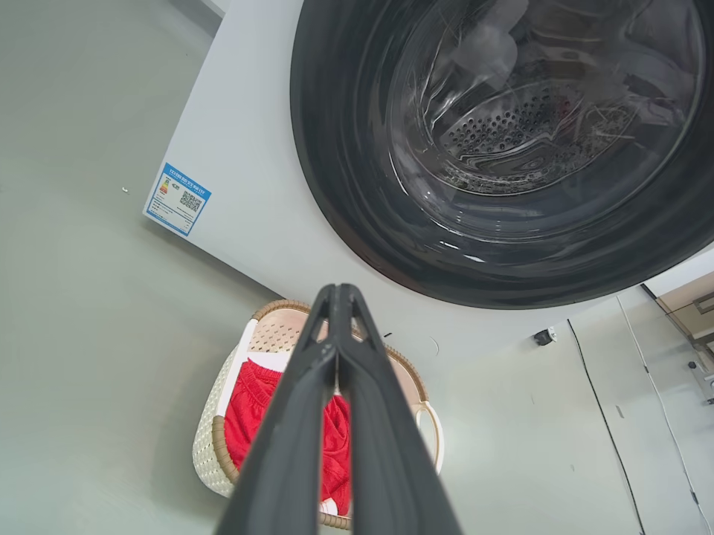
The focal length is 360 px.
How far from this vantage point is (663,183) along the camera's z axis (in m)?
0.406

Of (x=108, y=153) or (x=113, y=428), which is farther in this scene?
(x=108, y=153)

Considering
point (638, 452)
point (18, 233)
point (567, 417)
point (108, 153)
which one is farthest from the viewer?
point (638, 452)

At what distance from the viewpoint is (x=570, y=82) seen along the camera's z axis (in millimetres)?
390

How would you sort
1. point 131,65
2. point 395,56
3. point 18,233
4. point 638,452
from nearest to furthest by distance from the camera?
point 395,56 < point 18,233 < point 131,65 < point 638,452

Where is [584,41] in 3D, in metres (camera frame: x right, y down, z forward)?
(0.219, -0.218, 0.361)

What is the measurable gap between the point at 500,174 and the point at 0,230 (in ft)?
2.110

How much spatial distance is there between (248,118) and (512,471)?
0.913 meters

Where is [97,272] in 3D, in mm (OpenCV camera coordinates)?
(-362, 6, 480)

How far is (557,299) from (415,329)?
22.1 cm

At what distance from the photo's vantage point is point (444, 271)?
0.489 metres

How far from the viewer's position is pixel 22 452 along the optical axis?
323 mm

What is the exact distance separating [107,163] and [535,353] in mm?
1326

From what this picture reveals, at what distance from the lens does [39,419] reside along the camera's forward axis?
34.7 centimetres

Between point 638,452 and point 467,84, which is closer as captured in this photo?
point 467,84

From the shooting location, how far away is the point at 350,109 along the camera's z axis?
38.1 centimetres

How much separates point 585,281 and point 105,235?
67.4 cm

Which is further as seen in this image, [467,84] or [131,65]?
[131,65]

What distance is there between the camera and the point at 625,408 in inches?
60.15

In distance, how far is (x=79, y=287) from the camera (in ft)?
1.489

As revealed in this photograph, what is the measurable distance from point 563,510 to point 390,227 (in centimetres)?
92.8

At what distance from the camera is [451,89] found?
0.406 meters

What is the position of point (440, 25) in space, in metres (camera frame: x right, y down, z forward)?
(0.078, -0.226, 0.348)
